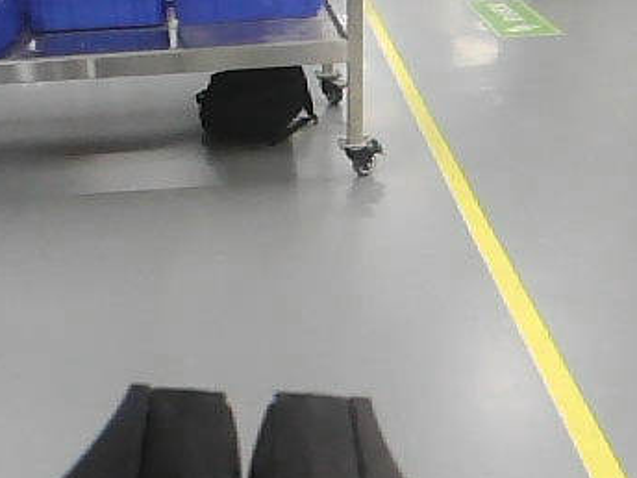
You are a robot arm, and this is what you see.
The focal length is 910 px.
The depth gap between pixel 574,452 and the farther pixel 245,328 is 1.0 ft.
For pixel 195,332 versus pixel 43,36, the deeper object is pixel 43,36.
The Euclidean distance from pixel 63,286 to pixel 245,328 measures 1.5 ft.
